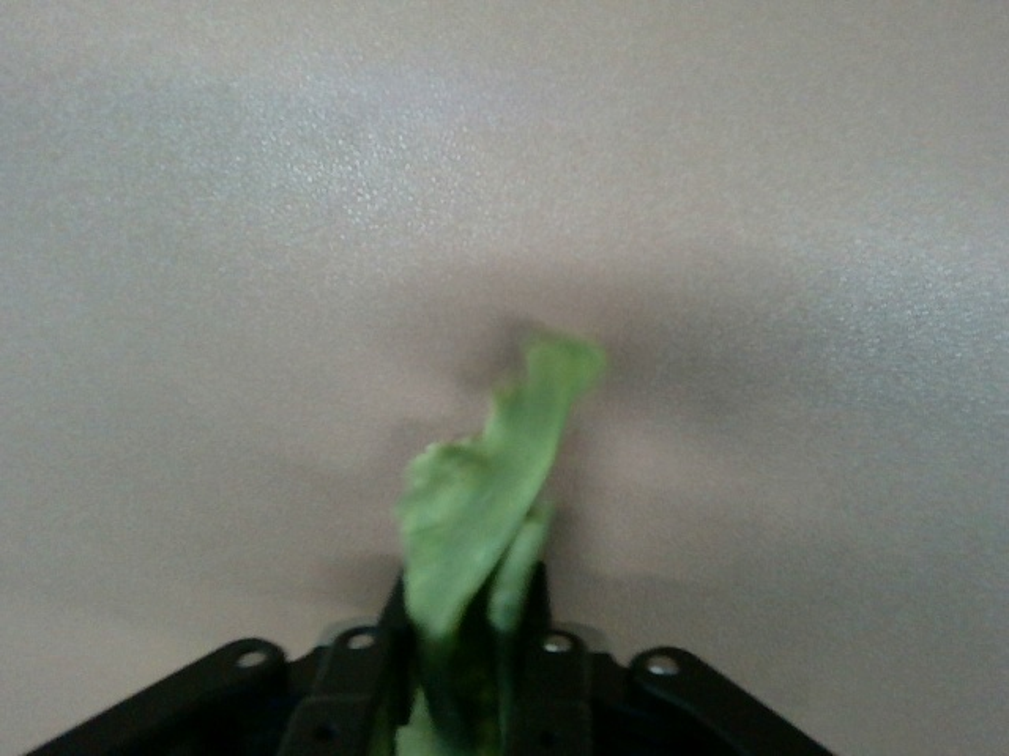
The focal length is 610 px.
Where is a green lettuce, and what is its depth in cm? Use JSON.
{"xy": [470, 511], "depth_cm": 13.0}
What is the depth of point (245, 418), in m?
0.155
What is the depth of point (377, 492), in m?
0.156
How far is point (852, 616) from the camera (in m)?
0.152
